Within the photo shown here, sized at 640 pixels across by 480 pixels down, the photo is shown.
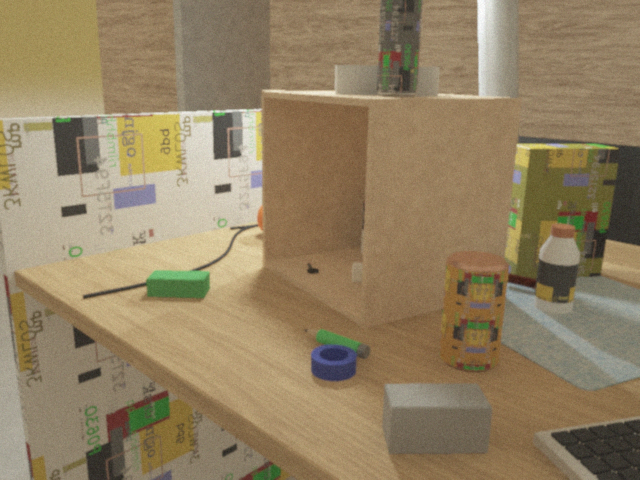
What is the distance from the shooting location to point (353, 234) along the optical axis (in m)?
1.066

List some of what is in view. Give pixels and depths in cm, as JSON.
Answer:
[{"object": "marker", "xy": [339, 340], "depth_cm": 68.9}, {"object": "block", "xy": [178, 284], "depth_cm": 84.2}]

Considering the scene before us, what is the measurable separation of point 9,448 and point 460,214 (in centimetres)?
149.0

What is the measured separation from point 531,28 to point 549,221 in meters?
3.226

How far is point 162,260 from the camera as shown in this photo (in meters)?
1.015

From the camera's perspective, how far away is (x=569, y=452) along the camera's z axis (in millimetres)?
490

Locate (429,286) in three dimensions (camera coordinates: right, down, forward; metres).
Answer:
(0.147, 0.063, 0.798)

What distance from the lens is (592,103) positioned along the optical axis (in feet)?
11.954

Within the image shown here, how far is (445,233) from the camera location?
79.0 cm

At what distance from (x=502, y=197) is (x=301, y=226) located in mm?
337

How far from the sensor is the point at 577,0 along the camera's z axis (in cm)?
355.9

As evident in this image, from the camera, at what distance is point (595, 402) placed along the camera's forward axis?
59.5cm

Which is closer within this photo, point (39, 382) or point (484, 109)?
point (484, 109)

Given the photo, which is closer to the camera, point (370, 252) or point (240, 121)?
point (370, 252)

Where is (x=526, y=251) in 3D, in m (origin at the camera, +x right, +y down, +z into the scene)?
(0.326, 0.018, 0.937)

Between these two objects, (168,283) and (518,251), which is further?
(518,251)

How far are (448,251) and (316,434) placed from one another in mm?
359

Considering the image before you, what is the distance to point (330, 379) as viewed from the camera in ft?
2.051
